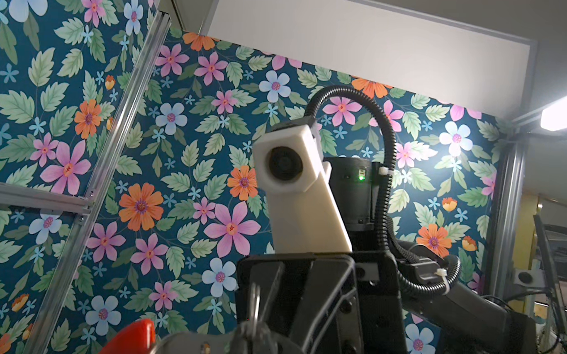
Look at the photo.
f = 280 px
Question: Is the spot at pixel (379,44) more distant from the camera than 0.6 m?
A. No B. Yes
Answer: B

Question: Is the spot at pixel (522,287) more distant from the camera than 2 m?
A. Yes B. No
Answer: B

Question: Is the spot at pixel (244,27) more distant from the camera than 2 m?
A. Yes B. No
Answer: B

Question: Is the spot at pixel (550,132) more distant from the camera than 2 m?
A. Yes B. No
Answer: B

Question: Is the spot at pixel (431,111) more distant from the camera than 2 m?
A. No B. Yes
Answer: A

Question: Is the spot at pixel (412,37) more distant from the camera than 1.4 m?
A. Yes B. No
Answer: B

